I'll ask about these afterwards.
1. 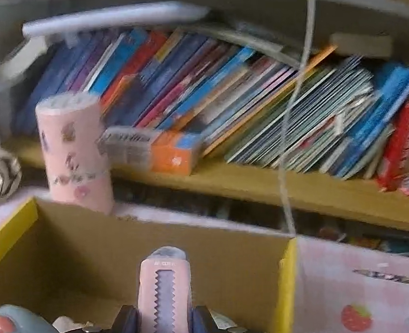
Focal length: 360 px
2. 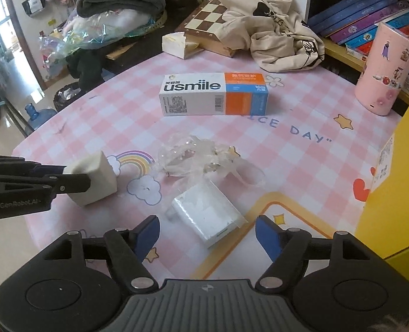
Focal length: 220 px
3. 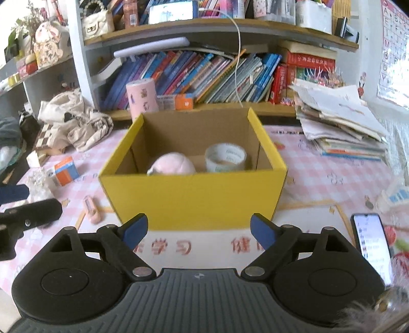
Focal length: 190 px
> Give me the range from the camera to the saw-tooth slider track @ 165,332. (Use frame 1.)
0.124 meters.
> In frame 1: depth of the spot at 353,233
0.543 meters.
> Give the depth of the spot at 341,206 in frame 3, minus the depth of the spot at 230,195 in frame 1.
-0.194 meters.
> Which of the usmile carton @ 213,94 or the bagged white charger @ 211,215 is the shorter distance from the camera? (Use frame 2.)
The bagged white charger.
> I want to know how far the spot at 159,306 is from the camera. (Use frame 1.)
0.132 meters.
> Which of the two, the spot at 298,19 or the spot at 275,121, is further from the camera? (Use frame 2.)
The spot at 298,19.
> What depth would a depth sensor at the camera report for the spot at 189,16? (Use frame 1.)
0.438 meters.
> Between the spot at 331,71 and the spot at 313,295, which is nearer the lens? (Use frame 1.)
The spot at 313,295.
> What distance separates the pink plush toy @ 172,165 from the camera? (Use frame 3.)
0.300 meters.
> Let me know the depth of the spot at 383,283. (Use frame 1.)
0.388 meters.
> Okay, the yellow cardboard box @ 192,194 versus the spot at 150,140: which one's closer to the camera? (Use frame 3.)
The yellow cardboard box @ 192,194.
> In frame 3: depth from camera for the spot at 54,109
0.473 meters.
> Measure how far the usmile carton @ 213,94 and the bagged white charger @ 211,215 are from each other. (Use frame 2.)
0.166 meters.
